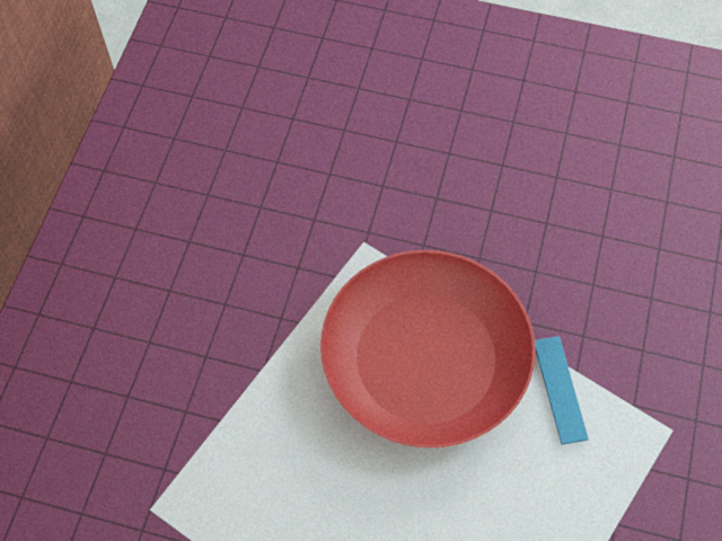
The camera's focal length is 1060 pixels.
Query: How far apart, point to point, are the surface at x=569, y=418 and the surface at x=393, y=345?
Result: 12.9 cm
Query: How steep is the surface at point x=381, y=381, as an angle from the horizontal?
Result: 0 degrees
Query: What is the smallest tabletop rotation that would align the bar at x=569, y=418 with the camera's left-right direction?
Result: 80 degrees
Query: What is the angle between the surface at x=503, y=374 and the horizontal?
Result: 34 degrees
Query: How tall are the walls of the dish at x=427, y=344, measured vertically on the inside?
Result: 2.3 cm
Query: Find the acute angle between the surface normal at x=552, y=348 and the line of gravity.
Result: 0 degrees
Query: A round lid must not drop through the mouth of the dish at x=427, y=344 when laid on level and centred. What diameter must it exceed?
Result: 14.1 cm
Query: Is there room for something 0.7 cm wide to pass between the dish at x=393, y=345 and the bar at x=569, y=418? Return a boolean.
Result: true
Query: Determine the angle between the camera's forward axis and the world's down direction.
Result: 28 degrees
